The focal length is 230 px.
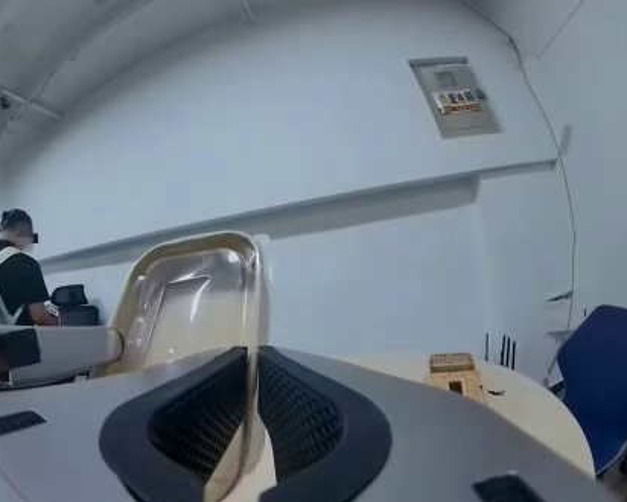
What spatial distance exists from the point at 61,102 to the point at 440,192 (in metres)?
3.324

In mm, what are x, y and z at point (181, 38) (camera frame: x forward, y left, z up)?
(1181, 961, 1700)

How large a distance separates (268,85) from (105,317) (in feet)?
6.715

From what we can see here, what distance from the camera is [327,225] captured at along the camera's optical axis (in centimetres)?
128.7

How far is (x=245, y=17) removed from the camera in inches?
46.01

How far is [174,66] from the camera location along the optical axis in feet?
3.883

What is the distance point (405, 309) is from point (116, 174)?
81.69 inches

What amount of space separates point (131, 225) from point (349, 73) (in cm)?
166.8

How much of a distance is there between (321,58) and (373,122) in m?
0.544

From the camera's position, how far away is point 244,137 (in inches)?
45.80

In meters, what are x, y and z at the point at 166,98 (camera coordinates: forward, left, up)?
(1.183, 0.988, 1.080)

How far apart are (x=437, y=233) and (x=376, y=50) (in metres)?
1.157

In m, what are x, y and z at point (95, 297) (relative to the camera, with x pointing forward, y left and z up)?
(1.300, 1.687, -0.419)

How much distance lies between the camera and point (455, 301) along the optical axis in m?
1.257

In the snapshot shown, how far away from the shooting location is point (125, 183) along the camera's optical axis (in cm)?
118.6

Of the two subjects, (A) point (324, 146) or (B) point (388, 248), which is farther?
(B) point (388, 248)

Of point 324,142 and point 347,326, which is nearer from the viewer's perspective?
point 324,142

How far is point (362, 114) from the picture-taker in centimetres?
114.4

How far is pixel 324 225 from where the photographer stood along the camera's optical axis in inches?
50.75

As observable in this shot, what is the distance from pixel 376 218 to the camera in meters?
1.282

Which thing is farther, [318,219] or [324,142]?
[318,219]
